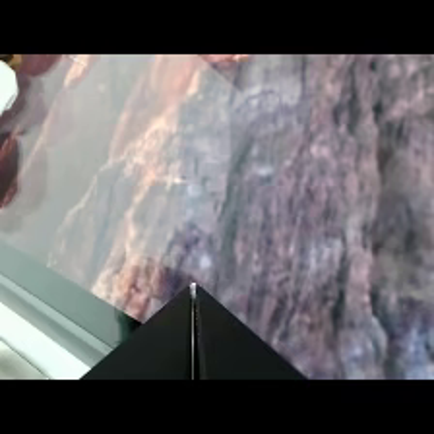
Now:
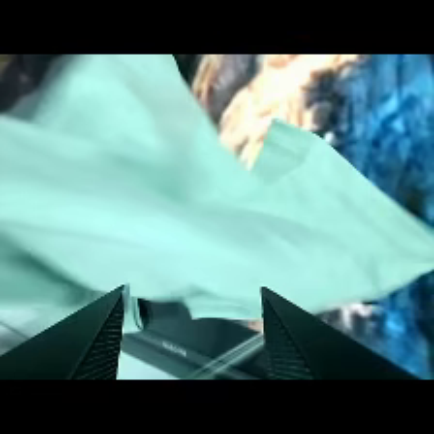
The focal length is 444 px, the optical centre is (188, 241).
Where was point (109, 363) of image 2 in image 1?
on the gripper
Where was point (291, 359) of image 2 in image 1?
on the gripper
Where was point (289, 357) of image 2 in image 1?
on the gripper
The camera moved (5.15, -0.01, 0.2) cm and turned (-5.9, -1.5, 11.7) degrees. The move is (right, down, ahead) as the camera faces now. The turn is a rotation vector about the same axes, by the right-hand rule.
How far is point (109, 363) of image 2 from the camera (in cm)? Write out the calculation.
Match in image 1: it moves with the camera, so can't triangulate
Estimated depth ≈ 16.1 cm
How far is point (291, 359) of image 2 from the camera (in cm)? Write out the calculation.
Match in image 1: it moves with the camera, so can't triangulate
Estimated depth ≈ 14.0 cm
